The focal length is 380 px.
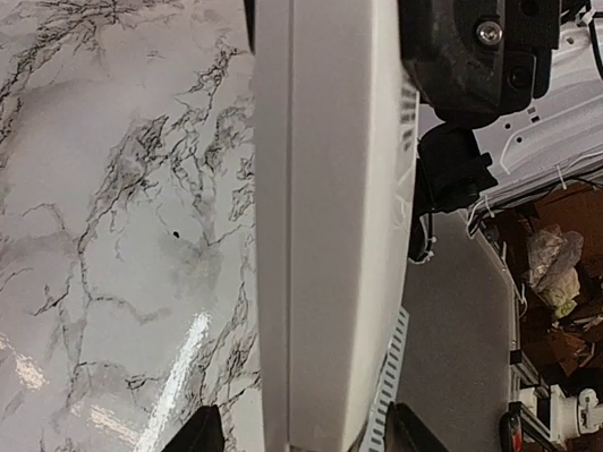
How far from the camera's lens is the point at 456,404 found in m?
0.452

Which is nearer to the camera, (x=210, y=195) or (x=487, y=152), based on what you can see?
(x=210, y=195)

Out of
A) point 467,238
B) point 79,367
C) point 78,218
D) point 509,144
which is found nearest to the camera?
point 79,367

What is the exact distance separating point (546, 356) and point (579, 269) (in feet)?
2.556

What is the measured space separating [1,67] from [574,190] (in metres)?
2.442

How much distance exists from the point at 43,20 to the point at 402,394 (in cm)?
49.4

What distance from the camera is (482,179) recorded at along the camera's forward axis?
35.9 cm

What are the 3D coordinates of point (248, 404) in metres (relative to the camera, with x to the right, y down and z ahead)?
(-0.038, 0.130, 0.256)

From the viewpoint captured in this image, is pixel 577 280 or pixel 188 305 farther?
pixel 577 280

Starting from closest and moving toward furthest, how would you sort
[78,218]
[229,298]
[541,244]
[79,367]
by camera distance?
1. [79,367]
2. [78,218]
3. [229,298]
4. [541,244]

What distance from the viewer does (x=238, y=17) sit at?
404 millimetres

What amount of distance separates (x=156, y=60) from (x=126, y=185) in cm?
12.8

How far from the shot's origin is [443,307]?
0.504 meters

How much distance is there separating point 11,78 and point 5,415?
0.218 metres

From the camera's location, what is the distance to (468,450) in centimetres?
44.5

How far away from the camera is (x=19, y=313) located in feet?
0.565

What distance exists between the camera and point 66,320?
0.191 meters

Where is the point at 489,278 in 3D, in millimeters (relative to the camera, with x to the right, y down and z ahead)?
(362, 100, 675)

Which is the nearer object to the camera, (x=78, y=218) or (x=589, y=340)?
(x=78, y=218)

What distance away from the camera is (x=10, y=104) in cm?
19.9

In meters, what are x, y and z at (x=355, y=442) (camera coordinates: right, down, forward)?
(0.010, 0.039, 0.061)

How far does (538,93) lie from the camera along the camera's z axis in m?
0.109

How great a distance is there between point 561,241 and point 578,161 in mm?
1402
